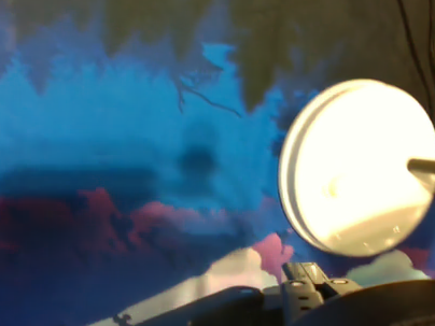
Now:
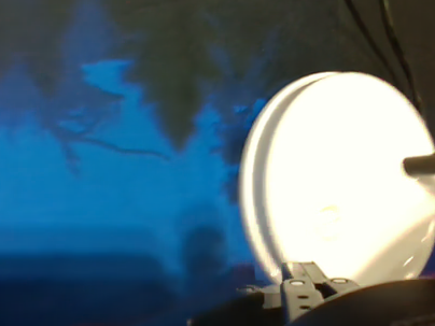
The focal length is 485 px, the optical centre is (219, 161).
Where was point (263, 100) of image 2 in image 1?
[316, 91]
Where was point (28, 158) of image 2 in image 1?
[156, 96]
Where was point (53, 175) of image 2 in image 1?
[168, 110]
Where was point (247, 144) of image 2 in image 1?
[294, 123]
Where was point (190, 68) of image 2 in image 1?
[271, 59]
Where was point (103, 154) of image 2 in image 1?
[201, 104]
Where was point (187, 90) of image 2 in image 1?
[266, 74]
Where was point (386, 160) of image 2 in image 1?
[395, 157]
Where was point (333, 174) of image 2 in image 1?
[351, 156]
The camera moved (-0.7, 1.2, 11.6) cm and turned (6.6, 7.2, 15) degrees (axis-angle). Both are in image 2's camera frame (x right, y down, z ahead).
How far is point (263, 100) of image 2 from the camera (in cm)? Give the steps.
Same point in image 1: (316, 91)
Lens distortion: small
With the camera's turn undone = (316, 91) rotated by (-6.6, -7.2, -15) degrees = (240, 133)
Shift in y = 133 - 100 = 33 px
Pixels from centre = 133 - 161 = -28 px
Depth = (focal length * move down - pixels from centre * move ahead) / shift = (485 * 1.2 - (-28) * 11.6) / 33 = (582 - (-324.8)) / 33 = 906.8 / 33 = 27.5 cm
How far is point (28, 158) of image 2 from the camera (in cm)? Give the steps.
Same point in image 1: (156, 96)
Lens distortion: small
With the camera's turn undone = (156, 96) rotated by (-6.6, -7.2, -15) degrees = (86, 178)
Shift in x = 86 - 28 = 58 px
Pixels from centre = 86 - 219 = -133 px
Depth = (focal length * move right - pixels from centre * move ahead) / shift = (485 * (-0.7) - (-133) * 11.6) / 58 = (-339.5 - (-1542.8)) / 58 = 1203.3 / 58 = 20.7 cm
